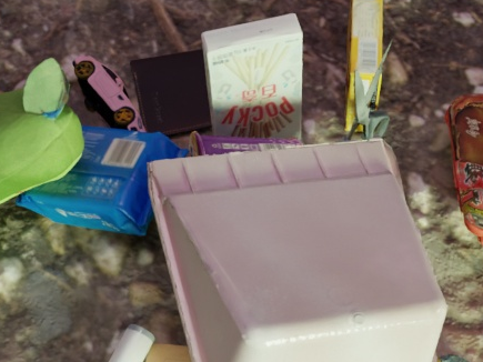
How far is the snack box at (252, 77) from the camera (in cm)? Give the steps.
Edge pixels: (257, 20), (257, 138)
Physical size: about 10.7 cm
Size in pixels = 138 - 20 = 118 px
Focal length: about 1020 px
Distance = focal length * physical size / size in pixels = 1020 * 10.7 / 118 = 92.5 cm
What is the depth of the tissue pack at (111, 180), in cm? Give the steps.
Edge pixels: (16, 203), (185, 152)
Physical size: about 16.1 cm
Size in pixels = sqrt((185 - 16)^2 + (203 - 152)^2) = 177 px
Distance = focal length * physical size / size in pixels = 1020 * 16.1 / 177 = 92.8 cm
